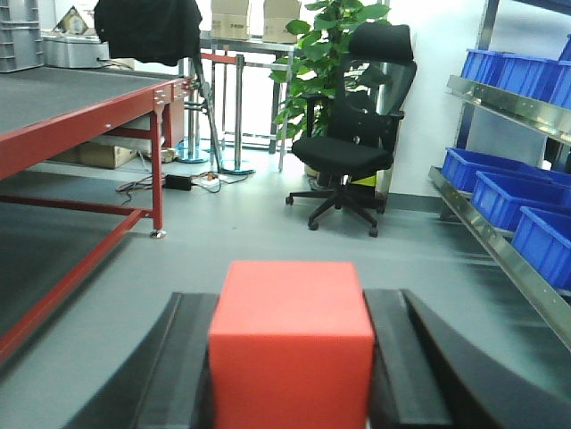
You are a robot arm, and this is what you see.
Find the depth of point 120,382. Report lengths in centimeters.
around 7.9 centimeters
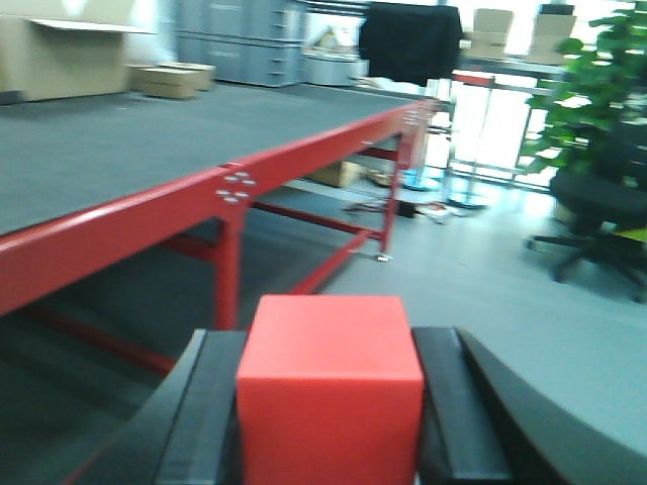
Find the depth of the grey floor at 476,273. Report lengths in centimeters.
around 272.0 centimeters
